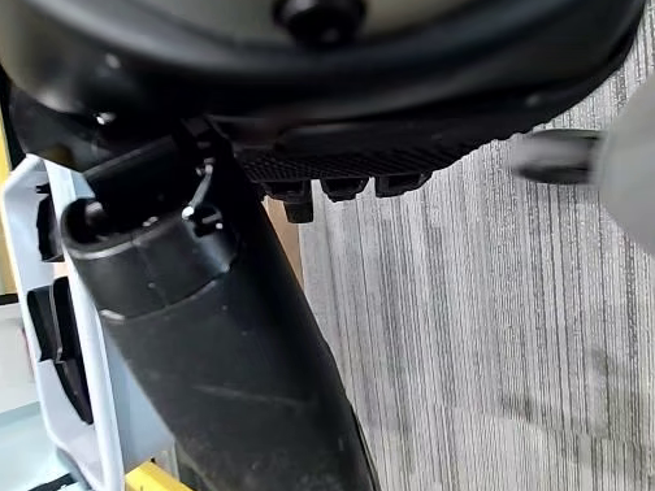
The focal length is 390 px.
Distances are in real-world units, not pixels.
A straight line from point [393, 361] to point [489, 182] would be 37.1 centimetres long.
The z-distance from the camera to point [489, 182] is 62.4 centimetres.
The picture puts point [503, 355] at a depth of 64.1 centimetres.
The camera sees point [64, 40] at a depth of 4.5 centimetres.
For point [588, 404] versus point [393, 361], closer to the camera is point [588, 404].
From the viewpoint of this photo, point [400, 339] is 75.3 centimetres away.
